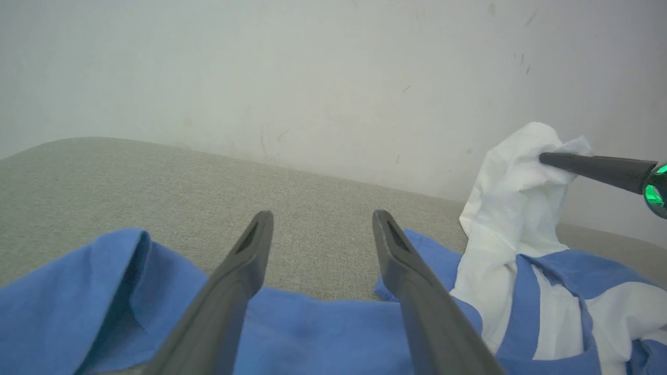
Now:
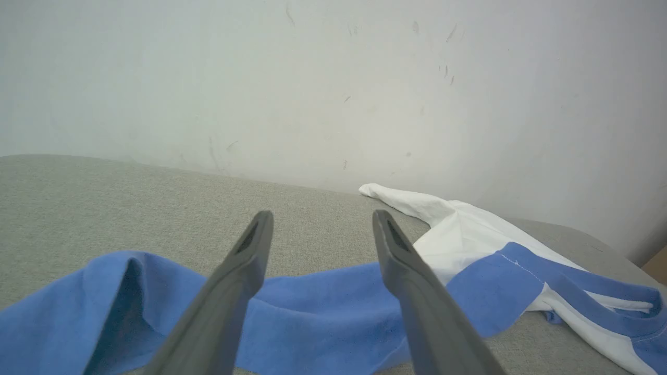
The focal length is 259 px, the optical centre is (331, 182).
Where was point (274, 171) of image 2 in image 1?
[323, 163]
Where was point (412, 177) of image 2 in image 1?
[470, 176]
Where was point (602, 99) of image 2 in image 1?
out of view
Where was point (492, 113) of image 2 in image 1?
[570, 108]
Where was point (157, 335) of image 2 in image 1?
hidden
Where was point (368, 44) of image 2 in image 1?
[435, 28]
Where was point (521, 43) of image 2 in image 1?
[610, 29]
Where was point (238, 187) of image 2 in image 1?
[293, 179]
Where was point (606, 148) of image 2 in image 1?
out of view
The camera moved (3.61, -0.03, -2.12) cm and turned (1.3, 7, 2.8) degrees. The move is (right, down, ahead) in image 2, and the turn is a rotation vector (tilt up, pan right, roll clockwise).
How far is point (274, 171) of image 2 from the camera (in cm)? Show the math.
In image 1: (323, 163)
Lens distortion: small
Corrected for the turn = (323, 163) rotated by (-1.3, -7, -2.8) degrees = (290, 170)
Parallax in x = 290 − 274 = 16 px
Pixels from centre = 290 − 331 = -41 px
Depth = (focal length × move right − pixels from centre × move ahead) ÷ parallax = (259 × 3.61 − (-41) × (-2.12)) ÷ 16 = (934.99 − 86.92) ÷ 16 = 848.07 ÷ 16 = 53.0 cm
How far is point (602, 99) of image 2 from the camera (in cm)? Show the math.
In image 1: out of view, so can't triangulate
Estimated depth ≈ 50.7 cm
